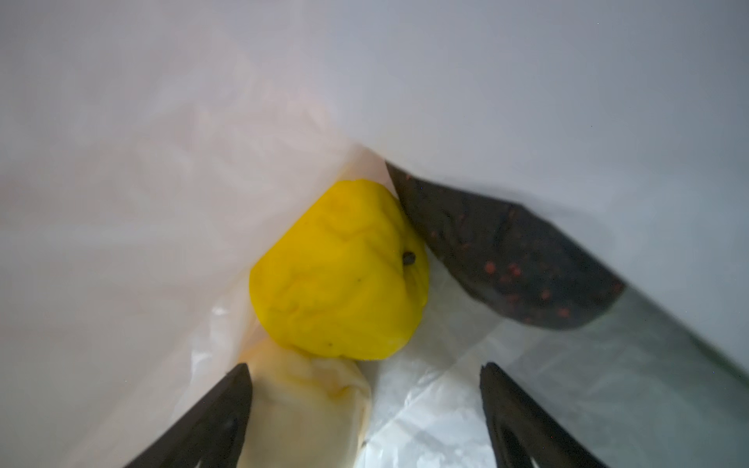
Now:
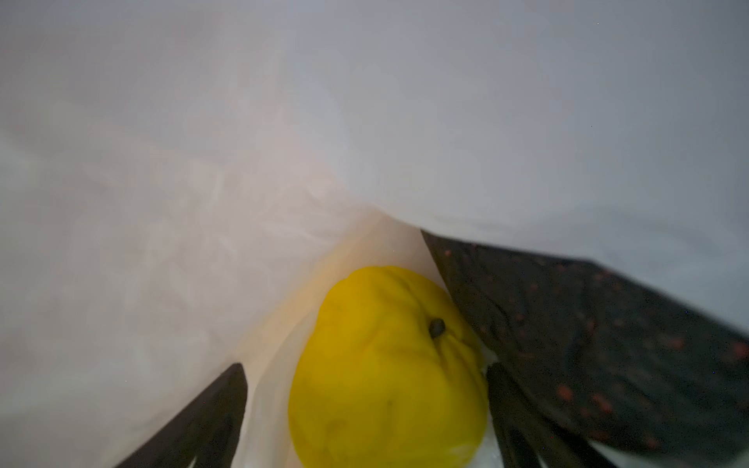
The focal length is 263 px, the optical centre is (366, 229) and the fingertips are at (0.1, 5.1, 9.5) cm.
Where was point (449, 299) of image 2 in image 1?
[412, 226]
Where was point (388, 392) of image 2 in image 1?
[359, 272]
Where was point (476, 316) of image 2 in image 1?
[428, 224]
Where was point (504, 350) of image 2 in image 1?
[449, 248]
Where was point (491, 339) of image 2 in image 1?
[439, 241]
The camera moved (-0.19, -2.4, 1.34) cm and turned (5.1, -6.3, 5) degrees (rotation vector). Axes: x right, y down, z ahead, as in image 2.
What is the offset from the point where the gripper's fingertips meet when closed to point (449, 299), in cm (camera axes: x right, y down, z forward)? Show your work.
Match in image 1: (412, 226)
Lens distortion: small, but non-square pixels can throw off triangulation
Depth ≈ 10.6 cm
Right of the camera ≈ 3.4 cm
Down from the camera ≈ 2.6 cm
Offset = (right, down, depth) - fingertips = (3.4, 2.6, 10.6) - (0.1, 5.1, 9.5) = (3.3, -2.5, 1.1) cm
If I closed now, would that point be between the fingertips? no
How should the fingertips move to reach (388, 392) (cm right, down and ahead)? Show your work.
Match in image 1: (359, 272)
Lens distortion: small
Corrected for the turn = (359, 272) rotated by (-5.1, 6.3, -5) degrees = (393, 296)
Shift in y = 296 - 392 = -96 px
Pixels from centre = 296 - 229 = 67 px
Depth = (focal length · move down - pixels from centre · move ahead) / shift = (263 · (-2.4) - 67 · 1.34) / (-96) = (-631.2 - 89.78) / (-96) = -720.98 / (-96) = 7.5 cm
Right of the camera ≈ 0.6 cm
Down from the camera ≈ 4.4 cm
Offset = (right, down, depth) - fingertips = (0.6, 4.4, 7.5) - (0.1, 5.1, 9.5) = (0.5, -0.7, -2.0) cm
If I closed now, would that point be between the fingertips? maybe
